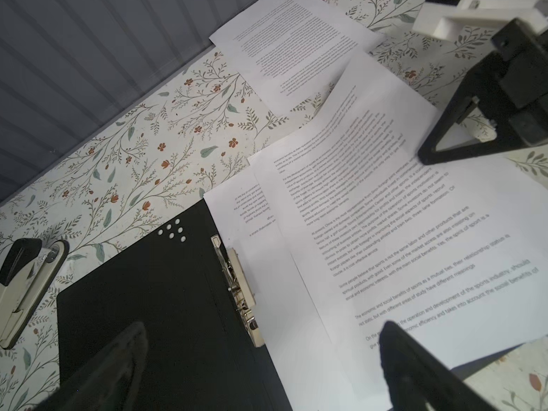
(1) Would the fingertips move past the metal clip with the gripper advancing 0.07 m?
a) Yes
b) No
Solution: b
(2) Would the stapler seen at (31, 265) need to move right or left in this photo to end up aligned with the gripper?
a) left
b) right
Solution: b
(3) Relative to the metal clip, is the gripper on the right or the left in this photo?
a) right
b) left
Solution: a
